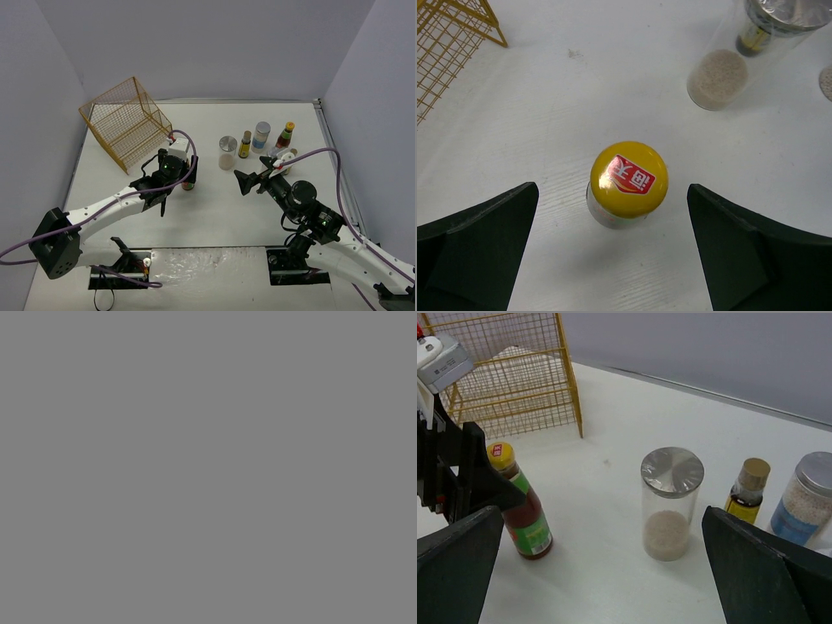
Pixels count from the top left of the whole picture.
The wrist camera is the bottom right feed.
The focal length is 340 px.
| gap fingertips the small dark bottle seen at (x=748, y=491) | 27 cm |
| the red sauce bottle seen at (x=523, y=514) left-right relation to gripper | left |
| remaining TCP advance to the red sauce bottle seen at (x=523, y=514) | 14 cm |
